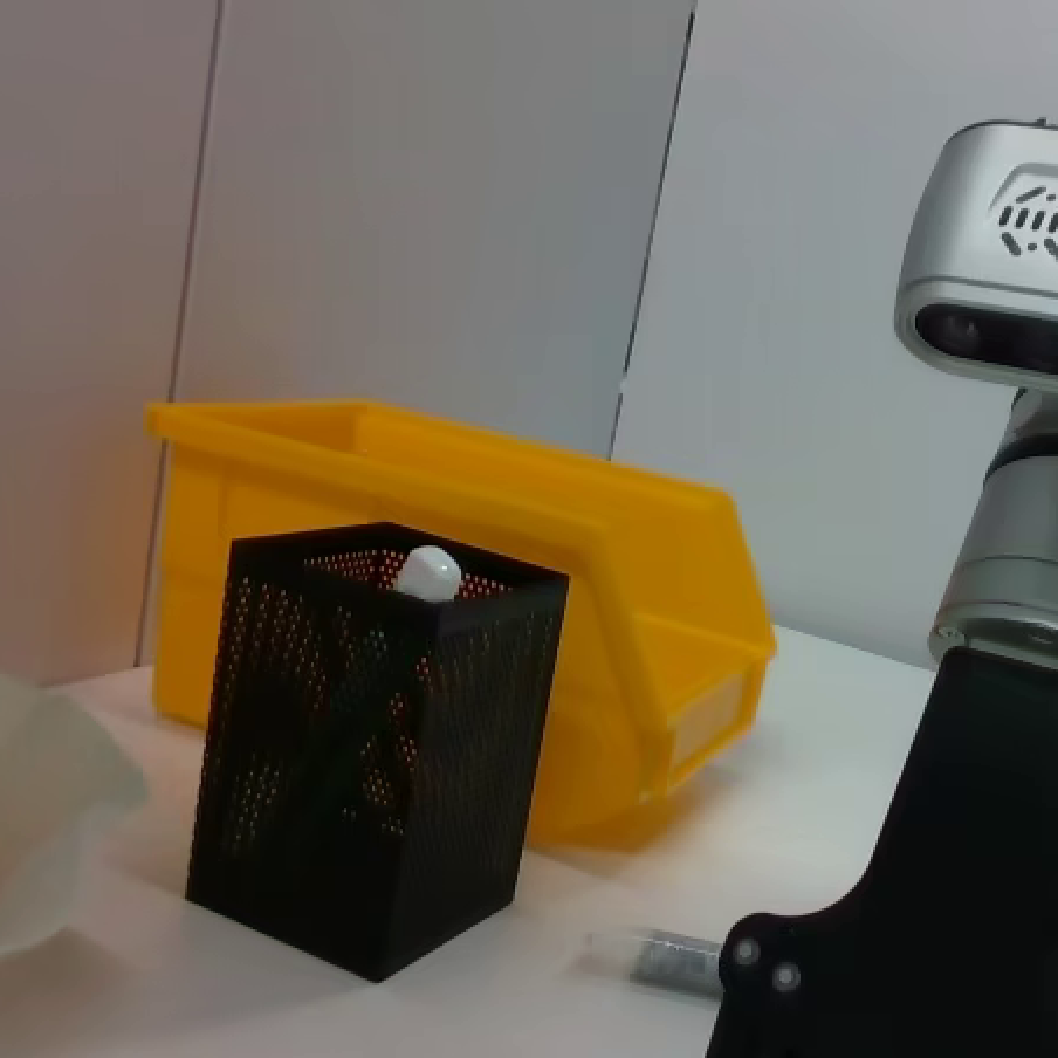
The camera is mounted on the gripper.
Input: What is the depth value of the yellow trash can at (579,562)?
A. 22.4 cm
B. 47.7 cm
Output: B
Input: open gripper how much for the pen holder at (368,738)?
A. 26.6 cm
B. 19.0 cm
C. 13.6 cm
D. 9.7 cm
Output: D
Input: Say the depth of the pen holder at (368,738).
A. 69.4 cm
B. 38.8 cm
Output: B
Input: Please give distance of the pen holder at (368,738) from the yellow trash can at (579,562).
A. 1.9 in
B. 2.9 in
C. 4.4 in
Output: C
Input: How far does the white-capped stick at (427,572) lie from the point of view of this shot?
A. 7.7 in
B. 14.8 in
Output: B
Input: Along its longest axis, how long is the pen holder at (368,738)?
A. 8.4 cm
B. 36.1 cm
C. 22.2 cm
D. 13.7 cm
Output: D
